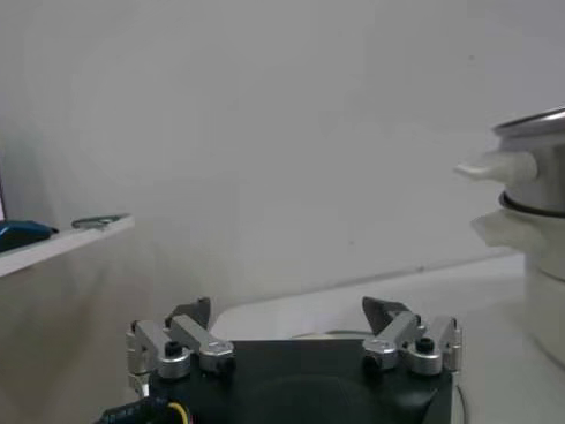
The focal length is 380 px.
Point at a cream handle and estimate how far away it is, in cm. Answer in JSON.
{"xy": [506, 167], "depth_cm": 31.3}
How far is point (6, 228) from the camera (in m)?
0.47
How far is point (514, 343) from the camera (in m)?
0.39
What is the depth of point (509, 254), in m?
0.62
